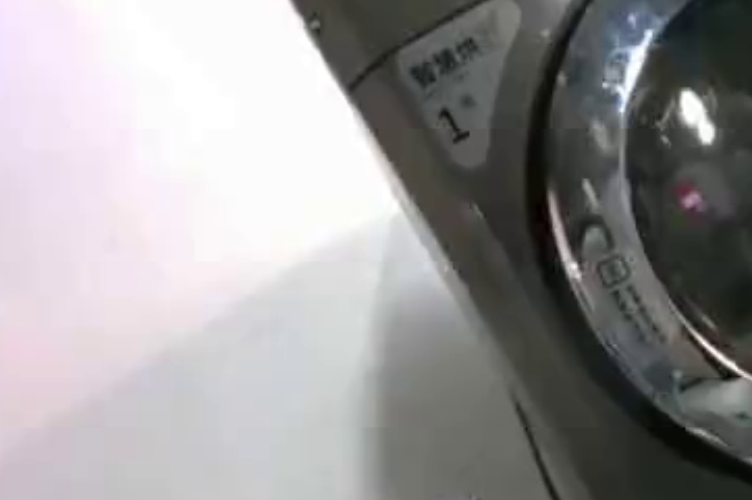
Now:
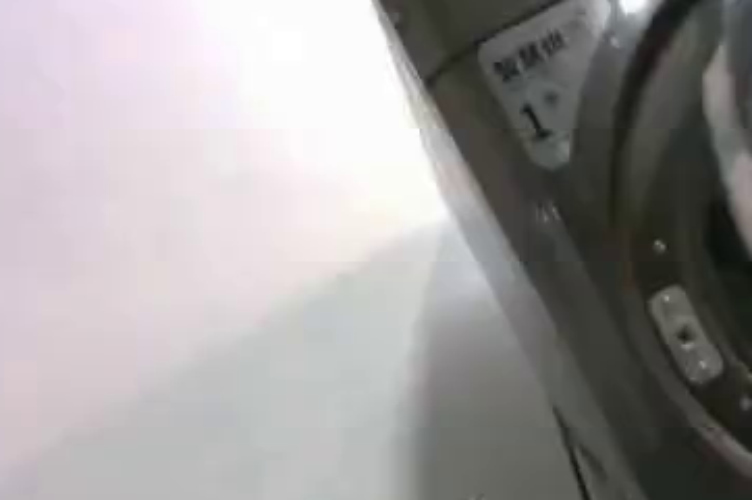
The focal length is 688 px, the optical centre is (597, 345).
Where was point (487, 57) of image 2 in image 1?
[404, 63]
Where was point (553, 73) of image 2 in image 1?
[468, 77]
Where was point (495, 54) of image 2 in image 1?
[412, 61]
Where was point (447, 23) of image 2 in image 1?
[364, 32]
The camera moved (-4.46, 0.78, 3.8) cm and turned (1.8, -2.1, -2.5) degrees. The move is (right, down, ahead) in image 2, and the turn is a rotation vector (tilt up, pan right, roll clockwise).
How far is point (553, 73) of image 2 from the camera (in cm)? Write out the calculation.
In image 1: (468, 77)
Lens distortion: small
Without the rotation = (468, 77) rotated by (-1.8, 2.1, 2.5) degrees = (506, 98)
Parallax in x = 506 − 553 = -47 px
Pixels from centre = 506 − 597 = -91 px
Depth = (focal length × move right − pixels from centre × move ahead) ÷ parallax = (688 × (-4.46) − (-91) × 3.8) ÷ (-47) = (-3068.48 − (-345.8)) ÷ (-47) = -2722.68 ÷ (-47) = 57.9 cm
